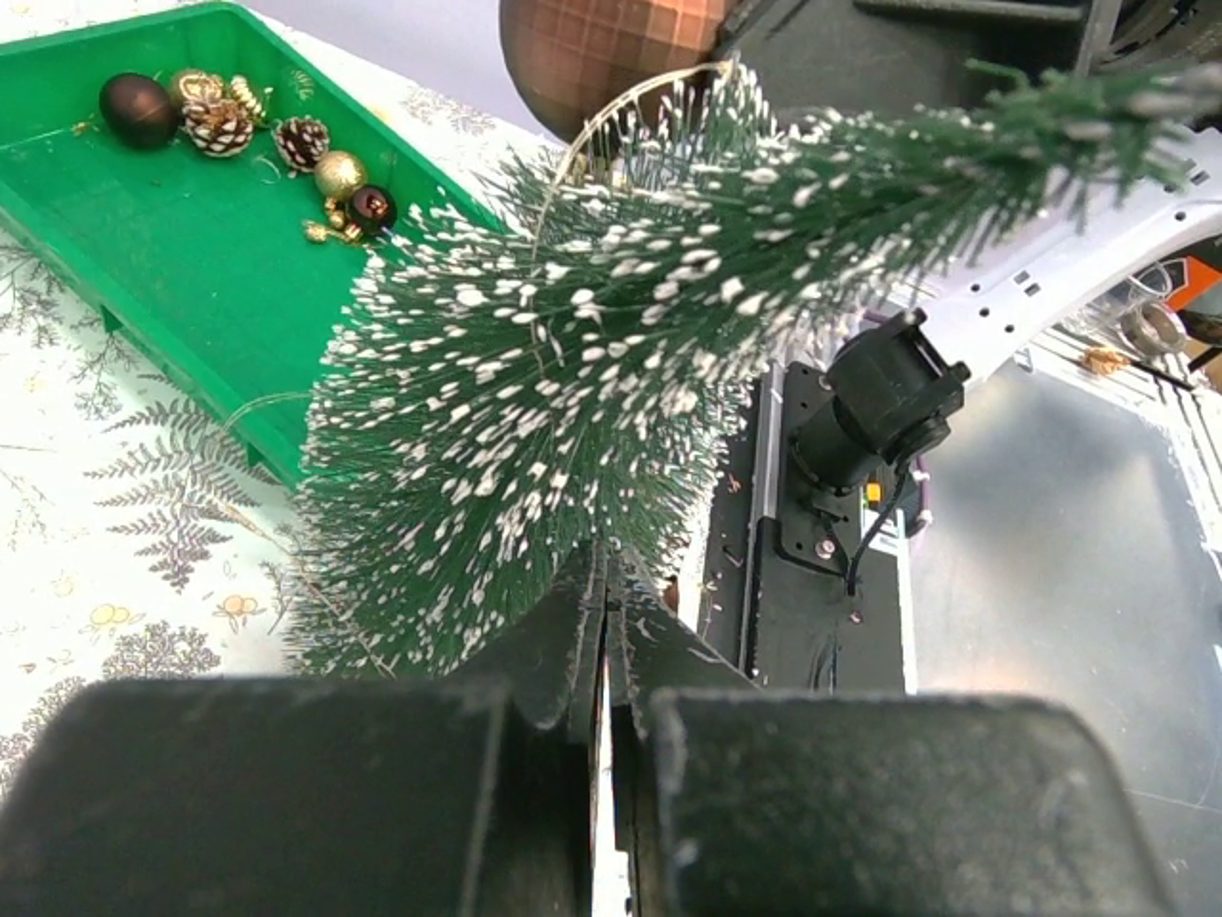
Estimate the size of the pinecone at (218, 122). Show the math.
Actual size ≈ 3.8 cm
Opposite edges: (218, 102), (218, 157)
Size in the image = 157 - 102 = 55 px
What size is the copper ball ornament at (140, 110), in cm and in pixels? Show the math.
Actual size ≈ 4.5 cm
Opposite edges: (109, 126), (169, 96)
Size in the image = √((169 - 109)² + (126 - 96)²) = 67 px
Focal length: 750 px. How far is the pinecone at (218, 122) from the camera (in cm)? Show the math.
Depth = focal length · actual size / size in the image = 750 · 3.8 / 55 = 51.8 cm
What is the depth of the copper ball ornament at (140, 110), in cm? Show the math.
Depth = focal length · actual size / size in the image = 750 · 4.5 / 67 = 50.4 cm
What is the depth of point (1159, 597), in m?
0.68
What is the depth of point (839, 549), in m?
0.56
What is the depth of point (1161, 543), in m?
0.73
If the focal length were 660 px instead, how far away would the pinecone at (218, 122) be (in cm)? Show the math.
Depth = focal length · actual size / size in the image = 660 · 3.8 / 55 = 45.6 cm
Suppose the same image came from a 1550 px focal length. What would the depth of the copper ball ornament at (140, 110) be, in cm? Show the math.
Depth = focal length · actual size / size in the image = 1550 · 4.5 / 67 = 104.1 cm
